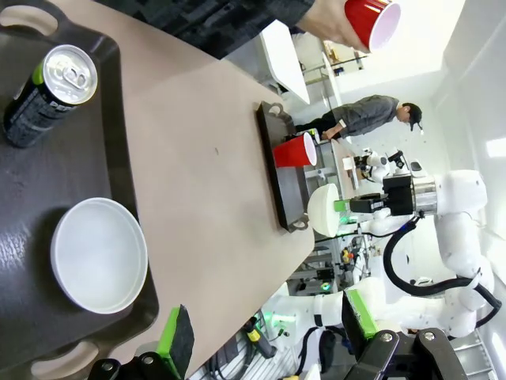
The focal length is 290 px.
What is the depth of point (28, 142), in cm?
22.4
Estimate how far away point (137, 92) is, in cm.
41.5
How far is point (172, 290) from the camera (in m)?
0.415
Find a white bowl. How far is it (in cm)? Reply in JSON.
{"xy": [99, 251], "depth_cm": 29.6}
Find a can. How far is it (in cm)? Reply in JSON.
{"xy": [62, 82], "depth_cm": 18.5}
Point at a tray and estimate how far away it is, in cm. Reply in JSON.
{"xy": [80, 162], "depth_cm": 30.0}
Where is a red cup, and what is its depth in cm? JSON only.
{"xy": [297, 152], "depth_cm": 80.3}
